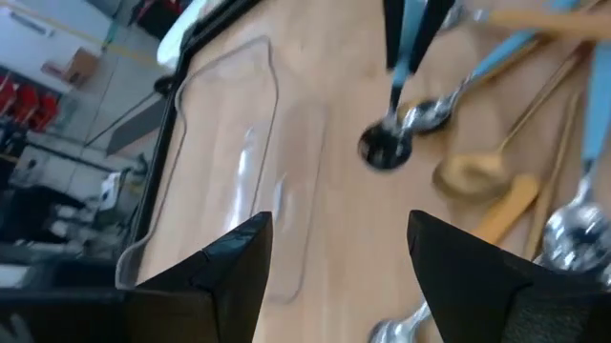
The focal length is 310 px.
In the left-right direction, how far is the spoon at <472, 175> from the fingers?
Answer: 103 millimeters right.
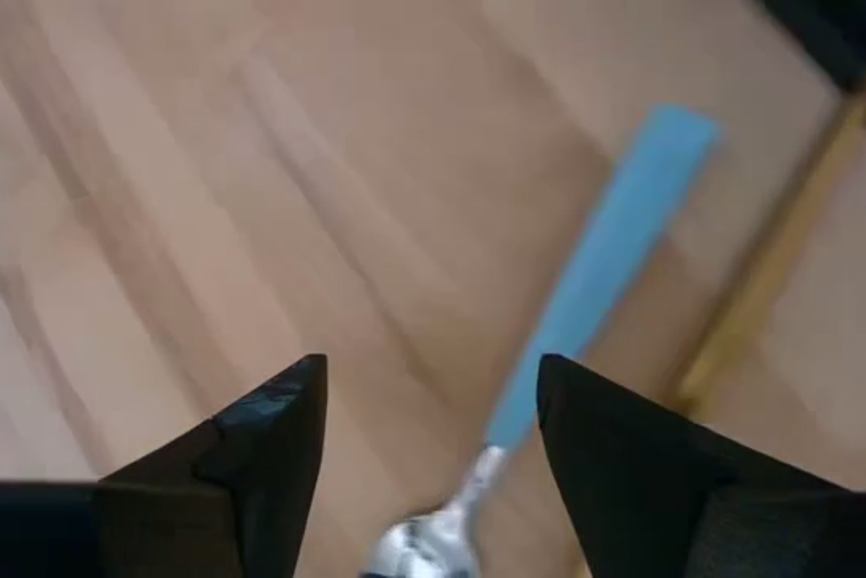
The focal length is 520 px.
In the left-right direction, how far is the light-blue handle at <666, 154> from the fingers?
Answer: 52 millimeters right.
